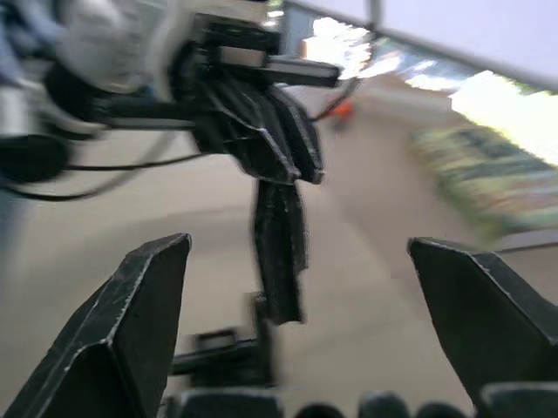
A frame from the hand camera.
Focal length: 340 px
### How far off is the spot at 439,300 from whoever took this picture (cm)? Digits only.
8.7

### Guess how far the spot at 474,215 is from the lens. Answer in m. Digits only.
0.404

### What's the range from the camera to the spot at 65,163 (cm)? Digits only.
29.2

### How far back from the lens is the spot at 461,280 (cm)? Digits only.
7.8

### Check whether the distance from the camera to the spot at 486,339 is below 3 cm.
no

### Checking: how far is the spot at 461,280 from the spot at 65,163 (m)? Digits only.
0.316

